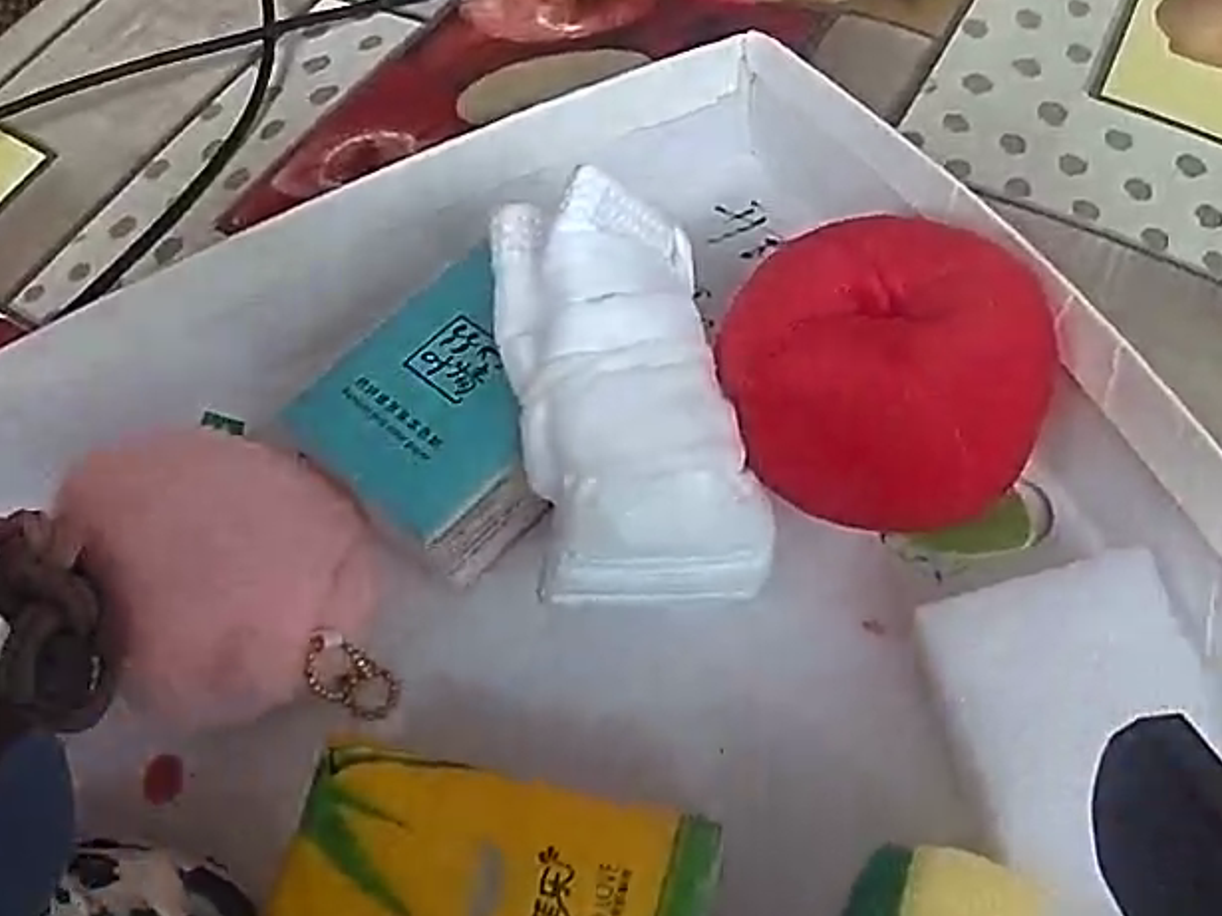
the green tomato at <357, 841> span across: green tomato not found
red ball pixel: <887, 364>
